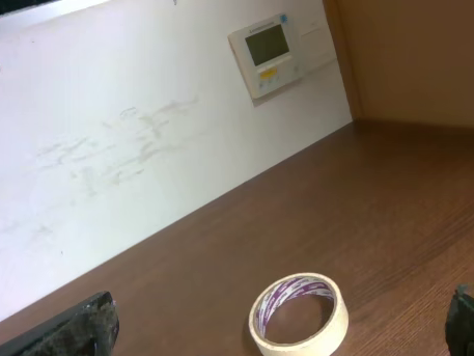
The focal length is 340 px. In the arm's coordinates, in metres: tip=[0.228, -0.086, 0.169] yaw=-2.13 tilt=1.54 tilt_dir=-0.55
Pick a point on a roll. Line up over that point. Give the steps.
Roll: at (304, 353)
Where the gripper would land: below the picture
Gap right in the picture ≈ -0.041 m
Gap up in the picture ≈ 0.114 m
Picture right, in the arm's axes = (cos(yaw), sin(yaw)) = (cos(-2.13), sin(-2.13)) = (-0.531, -0.848)
Picture up, in the arm's axes = (-sin(yaw), cos(yaw)) = (0.848, -0.531)
Move = gap right × picture right + gap up × picture up = -0.041 × (-0.531, -0.848) + 0.114 × (0.848, -0.531) = (0.118, -0.026) m
Target = tip + move = (0.228, -0.086) + (0.118, -0.026) = (0.346, -0.112) m
Length of the move = √(0.118² + (-0.026)²) = 0.121 m
Lined up before the move (within 0.02 m)? 0.121 ≥ 0.02, so no
